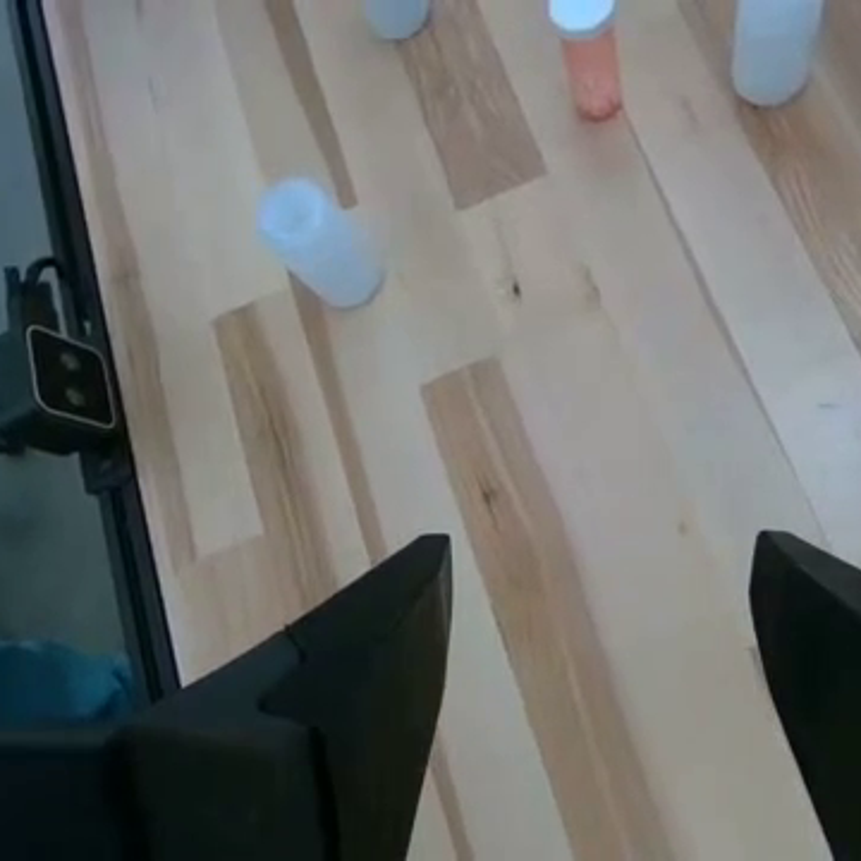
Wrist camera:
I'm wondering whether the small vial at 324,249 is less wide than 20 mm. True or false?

false

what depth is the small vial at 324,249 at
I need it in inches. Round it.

13

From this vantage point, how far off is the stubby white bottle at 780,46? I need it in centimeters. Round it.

31

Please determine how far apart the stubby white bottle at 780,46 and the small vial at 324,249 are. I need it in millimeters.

205

